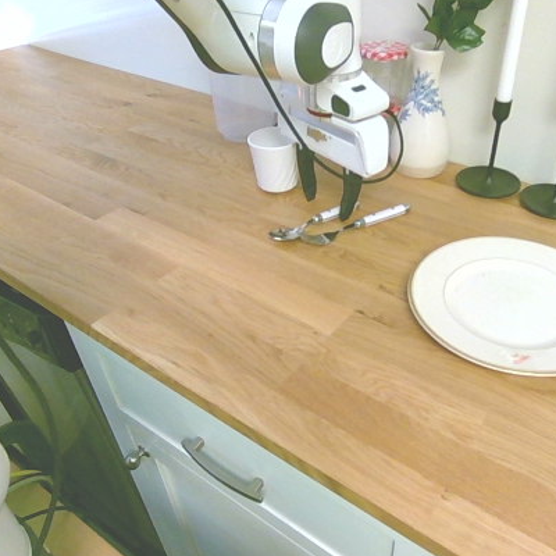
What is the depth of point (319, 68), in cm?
59.4
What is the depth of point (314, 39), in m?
0.57
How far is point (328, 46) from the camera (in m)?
0.59
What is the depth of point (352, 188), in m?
0.77
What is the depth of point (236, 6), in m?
0.59
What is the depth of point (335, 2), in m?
0.59
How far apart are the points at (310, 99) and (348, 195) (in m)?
0.14
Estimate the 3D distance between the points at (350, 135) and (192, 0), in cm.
24.7
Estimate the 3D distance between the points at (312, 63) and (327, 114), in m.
0.14
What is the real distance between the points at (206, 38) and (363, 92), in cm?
19.7
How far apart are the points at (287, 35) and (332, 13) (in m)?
0.06
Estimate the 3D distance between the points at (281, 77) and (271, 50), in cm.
3.3
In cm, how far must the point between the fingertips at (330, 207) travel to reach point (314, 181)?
4.9
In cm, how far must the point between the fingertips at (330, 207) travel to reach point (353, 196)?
7.0
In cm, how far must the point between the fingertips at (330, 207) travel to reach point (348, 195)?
7.3
